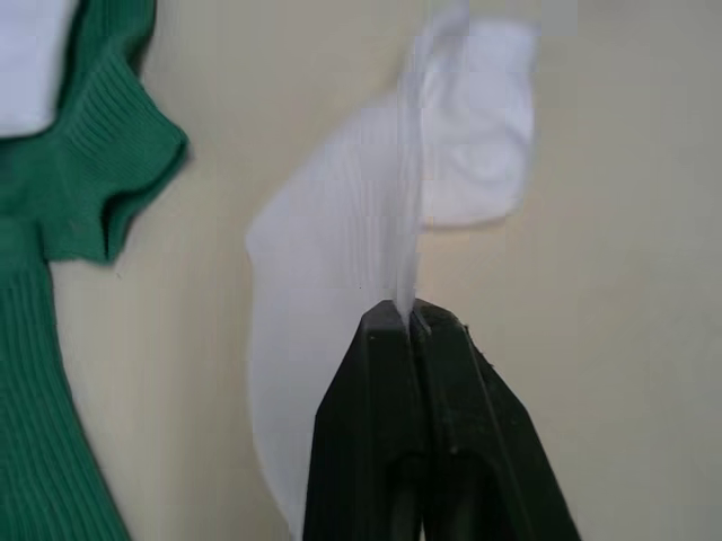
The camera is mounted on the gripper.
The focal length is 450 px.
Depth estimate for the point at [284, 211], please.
162mm

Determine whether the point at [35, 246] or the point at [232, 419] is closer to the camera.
the point at [232, 419]

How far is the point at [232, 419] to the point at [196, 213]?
79mm

